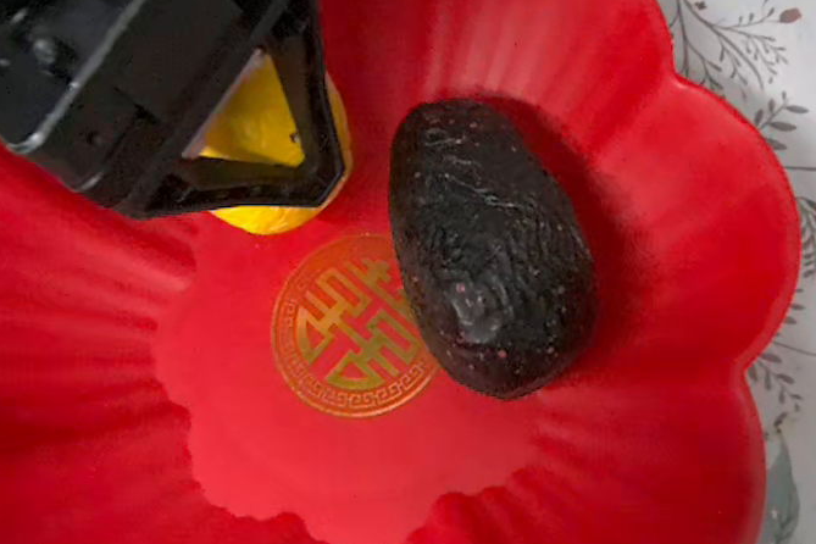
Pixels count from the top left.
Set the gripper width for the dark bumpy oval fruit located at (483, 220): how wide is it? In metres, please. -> 0.050 metres.
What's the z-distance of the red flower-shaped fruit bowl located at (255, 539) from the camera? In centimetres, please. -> 24.4 centimetres.
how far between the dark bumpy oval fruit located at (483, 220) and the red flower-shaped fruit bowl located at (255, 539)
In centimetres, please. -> 11.2 centimetres.
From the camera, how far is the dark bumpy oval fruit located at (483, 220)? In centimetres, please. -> 22.2 centimetres.
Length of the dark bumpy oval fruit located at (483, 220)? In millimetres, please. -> 85 millimetres.
